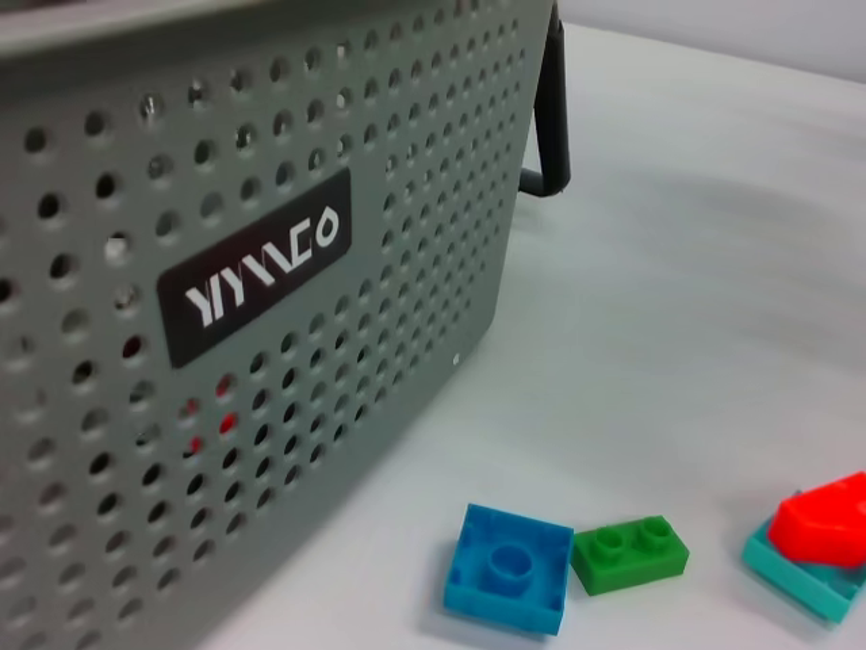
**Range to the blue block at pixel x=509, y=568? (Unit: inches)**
9.1 in

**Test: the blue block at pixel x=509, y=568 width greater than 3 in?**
no

